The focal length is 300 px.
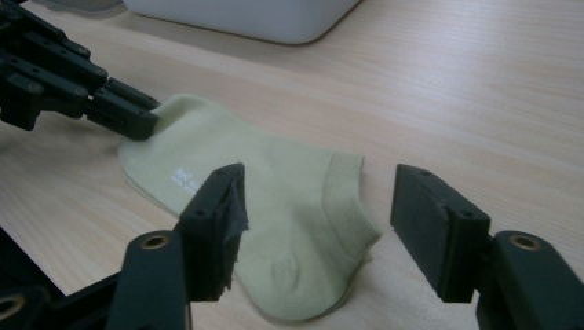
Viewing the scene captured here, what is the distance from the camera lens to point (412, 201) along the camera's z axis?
0.293 feet

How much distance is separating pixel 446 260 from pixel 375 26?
0.871 ft

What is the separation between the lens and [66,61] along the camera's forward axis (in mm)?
201

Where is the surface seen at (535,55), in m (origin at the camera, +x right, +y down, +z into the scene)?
(0.185, -0.083, 0.225)

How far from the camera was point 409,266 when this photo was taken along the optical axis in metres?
0.14

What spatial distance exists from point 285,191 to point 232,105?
0.10 metres

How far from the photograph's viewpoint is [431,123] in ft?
0.65

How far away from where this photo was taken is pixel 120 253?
16.9 centimetres

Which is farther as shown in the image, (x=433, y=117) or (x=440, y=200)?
(x=433, y=117)

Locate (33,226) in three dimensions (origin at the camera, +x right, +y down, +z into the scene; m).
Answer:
(-0.166, 0.040, 0.192)

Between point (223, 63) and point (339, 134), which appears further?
point (223, 63)

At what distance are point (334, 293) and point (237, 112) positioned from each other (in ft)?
0.50

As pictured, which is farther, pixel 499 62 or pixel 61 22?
pixel 61 22

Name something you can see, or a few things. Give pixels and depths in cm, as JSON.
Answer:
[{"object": "sock", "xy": [276, 200], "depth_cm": 17.4}]

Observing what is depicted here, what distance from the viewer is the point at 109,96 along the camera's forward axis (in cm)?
20.4

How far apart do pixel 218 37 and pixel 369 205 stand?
248 millimetres

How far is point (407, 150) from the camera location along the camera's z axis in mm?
185

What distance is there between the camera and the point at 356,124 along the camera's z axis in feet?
0.68
